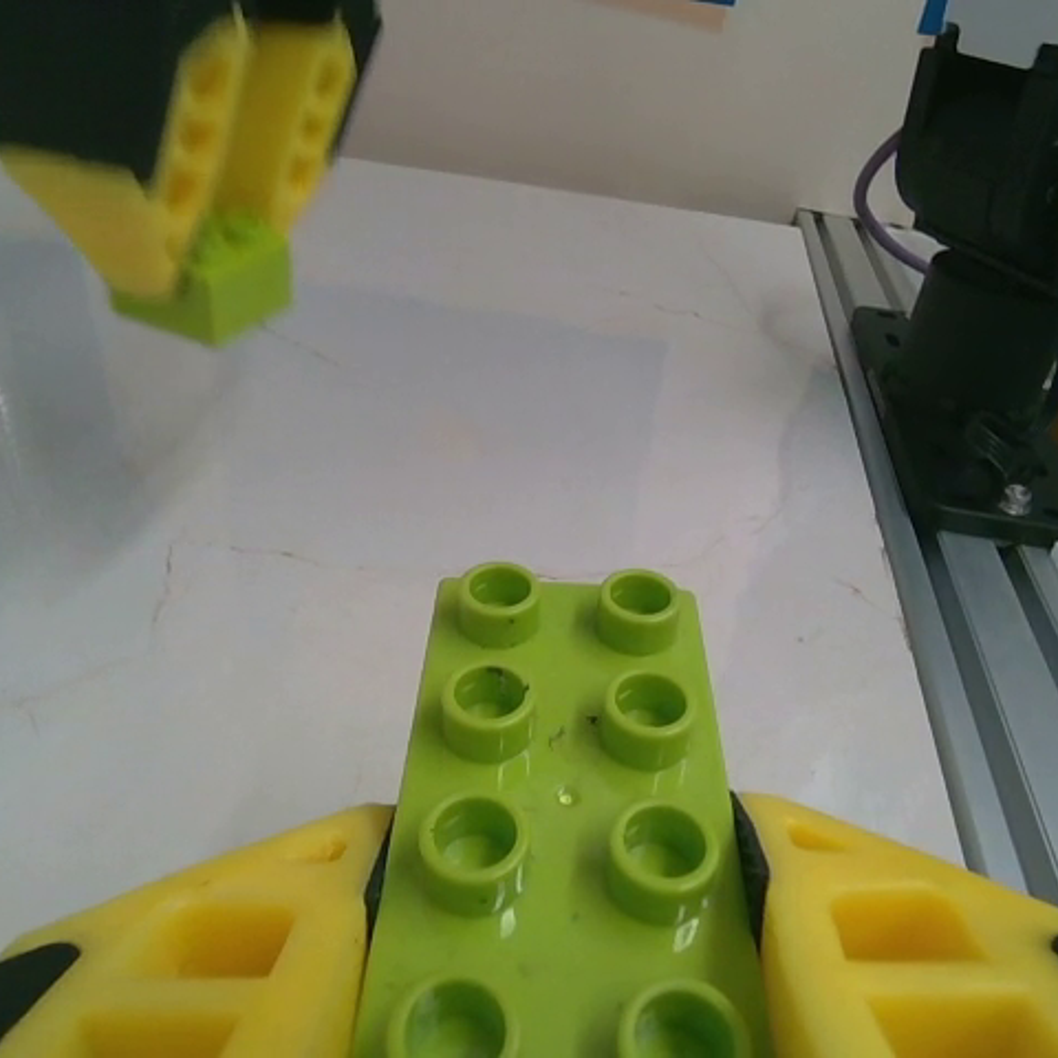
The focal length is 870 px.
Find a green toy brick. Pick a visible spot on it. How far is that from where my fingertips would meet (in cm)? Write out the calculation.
Where the fingertips would meet: at (564, 850), depth ≈ 9.4 cm
Green toy brick: at (560, 913), depth ≈ 7.2 cm
Forward = object depth - fingertip depth = 7.2 - 9.4 = -2.2 cm
Right of the fingertips ≈ -0.1 cm
Down from the fingertips ≈ -0.3 cm
Straight-line distance = sqrt(forward^2 + right^2 + down^2) = sqrt((-2.2)^2 + (-0.1)^2 + (-0.3)^2) = 2.2 cm
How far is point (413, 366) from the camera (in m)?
0.38
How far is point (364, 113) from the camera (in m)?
0.65
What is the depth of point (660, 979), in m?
0.07
